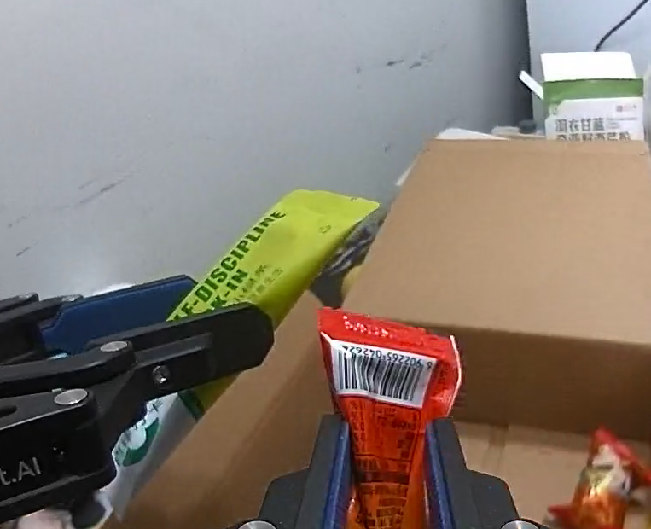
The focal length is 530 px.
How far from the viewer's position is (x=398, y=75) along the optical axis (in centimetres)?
72.5

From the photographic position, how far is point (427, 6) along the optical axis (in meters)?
0.742

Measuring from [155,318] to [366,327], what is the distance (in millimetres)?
82

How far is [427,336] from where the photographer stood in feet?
0.438

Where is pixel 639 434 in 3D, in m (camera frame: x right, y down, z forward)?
(0.216, 0.117, 0.304)

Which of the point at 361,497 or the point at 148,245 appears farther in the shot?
the point at 148,245

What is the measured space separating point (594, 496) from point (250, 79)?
491 millimetres

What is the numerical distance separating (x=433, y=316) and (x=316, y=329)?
78 mm

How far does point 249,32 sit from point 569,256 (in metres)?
0.388

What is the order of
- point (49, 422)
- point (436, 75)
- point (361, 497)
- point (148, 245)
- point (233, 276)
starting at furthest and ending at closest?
1. point (436, 75)
2. point (148, 245)
3. point (233, 276)
4. point (361, 497)
5. point (49, 422)

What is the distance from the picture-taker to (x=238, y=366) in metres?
0.144

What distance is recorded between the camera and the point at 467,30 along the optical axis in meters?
0.846

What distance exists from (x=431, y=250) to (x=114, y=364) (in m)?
0.313

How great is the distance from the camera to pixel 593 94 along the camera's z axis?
21.27 inches

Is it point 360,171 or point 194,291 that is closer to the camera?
point 194,291

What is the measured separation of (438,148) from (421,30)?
0.343m

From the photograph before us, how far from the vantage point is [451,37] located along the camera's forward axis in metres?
0.812

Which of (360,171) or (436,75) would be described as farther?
(436,75)

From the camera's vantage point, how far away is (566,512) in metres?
0.260

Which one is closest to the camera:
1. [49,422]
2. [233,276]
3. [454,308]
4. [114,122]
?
[49,422]

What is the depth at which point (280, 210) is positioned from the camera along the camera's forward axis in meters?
0.184

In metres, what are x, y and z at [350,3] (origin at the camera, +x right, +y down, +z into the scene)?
(0.024, -0.335, 0.618)

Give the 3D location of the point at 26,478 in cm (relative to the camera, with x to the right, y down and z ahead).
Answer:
(-5.5, 3.7, 7.8)
